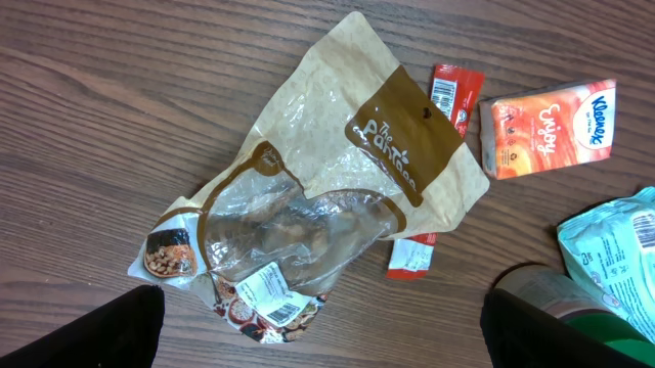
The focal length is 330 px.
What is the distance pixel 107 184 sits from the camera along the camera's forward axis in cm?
24.1

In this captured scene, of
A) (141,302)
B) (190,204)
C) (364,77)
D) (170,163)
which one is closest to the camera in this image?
(141,302)

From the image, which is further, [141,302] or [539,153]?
[539,153]

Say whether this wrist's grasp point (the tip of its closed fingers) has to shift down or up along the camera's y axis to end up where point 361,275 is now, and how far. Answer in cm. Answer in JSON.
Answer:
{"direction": "down", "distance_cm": 3.9}

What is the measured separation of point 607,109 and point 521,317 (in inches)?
7.75

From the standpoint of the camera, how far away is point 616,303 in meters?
0.24

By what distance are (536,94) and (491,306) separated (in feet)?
0.55

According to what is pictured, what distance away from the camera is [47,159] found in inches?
9.26

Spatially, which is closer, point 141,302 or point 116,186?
point 141,302

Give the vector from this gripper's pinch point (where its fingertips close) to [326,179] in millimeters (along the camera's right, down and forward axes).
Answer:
(2, -37, 114)

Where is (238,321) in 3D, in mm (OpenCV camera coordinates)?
(-65, 106, 252)

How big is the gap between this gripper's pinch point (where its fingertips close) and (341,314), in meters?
0.19

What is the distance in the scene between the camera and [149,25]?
213 mm

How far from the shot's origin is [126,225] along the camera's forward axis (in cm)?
25.0

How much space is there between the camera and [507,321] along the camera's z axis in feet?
0.27

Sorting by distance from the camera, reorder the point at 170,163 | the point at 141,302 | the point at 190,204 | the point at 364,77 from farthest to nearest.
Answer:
the point at 170,163 > the point at 190,204 > the point at 364,77 > the point at 141,302

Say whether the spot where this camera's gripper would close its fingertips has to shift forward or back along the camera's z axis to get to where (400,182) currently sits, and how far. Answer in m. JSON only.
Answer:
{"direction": "forward", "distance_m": 0.107}

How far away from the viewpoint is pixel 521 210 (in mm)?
250

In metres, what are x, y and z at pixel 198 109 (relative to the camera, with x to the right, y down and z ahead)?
(-0.087, -0.050, 0.227)

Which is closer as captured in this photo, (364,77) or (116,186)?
(364,77)

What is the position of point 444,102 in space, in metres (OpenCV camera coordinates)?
(0.079, -0.053, 0.219)

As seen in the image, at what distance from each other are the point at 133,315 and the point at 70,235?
8.90 inches

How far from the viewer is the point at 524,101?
203 millimetres

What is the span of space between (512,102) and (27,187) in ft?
1.11

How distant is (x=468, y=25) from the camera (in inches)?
8.45

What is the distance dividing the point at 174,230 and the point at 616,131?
1.031ft

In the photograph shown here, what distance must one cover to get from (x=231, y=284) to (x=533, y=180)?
0.23 metres
